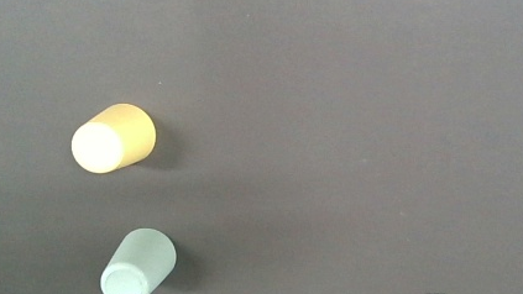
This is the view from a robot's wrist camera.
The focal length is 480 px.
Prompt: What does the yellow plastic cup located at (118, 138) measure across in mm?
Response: 65

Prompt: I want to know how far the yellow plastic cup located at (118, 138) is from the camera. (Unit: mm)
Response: 518

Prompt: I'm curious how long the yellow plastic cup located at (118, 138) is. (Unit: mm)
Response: 101

